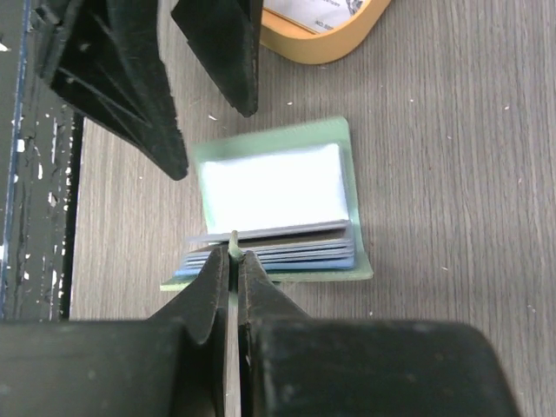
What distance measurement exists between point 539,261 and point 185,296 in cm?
21.6

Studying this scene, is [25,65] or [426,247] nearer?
[426,247]

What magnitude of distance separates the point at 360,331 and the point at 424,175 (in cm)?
22.6

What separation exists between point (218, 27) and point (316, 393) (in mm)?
211

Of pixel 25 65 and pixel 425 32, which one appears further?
pixel 25 65

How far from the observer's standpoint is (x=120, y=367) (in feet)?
0.099

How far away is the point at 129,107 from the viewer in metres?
0.170

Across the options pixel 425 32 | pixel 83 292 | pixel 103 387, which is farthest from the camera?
pixel 83 292

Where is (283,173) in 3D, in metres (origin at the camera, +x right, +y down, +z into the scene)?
(0.003, -0.022, 0.243)

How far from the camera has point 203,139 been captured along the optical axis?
0.900 feet

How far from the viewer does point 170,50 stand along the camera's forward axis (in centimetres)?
28.9

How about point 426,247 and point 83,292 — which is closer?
point 426,247

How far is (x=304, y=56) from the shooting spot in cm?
24.2

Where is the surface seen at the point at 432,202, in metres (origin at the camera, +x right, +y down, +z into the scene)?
(0.093, -0.003, 0.239)

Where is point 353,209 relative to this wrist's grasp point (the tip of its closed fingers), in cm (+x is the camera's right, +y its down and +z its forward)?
(6.5, -1.9, 9.7)

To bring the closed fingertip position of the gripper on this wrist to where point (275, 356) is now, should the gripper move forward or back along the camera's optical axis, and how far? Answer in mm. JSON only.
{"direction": "back", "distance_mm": 114}

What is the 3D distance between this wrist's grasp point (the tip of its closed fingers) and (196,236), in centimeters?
11.7

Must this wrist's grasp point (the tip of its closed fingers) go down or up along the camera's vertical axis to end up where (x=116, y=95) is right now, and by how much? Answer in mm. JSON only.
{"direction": "up", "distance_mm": 72}

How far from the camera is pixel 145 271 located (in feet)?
0.892

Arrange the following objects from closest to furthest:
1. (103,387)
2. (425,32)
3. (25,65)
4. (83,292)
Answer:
(103,387) < (425,32) < (83,292) < (25,65)

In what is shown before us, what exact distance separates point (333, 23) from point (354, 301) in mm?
184

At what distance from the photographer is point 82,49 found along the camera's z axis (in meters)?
0.153

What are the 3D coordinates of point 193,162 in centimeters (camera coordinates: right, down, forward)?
(-6.3, -3.4, 27.4)

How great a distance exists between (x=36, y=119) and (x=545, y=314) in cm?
39.2

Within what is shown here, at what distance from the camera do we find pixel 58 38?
138mm

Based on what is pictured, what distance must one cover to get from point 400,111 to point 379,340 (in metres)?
0.238

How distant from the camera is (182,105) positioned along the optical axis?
0.922 ft
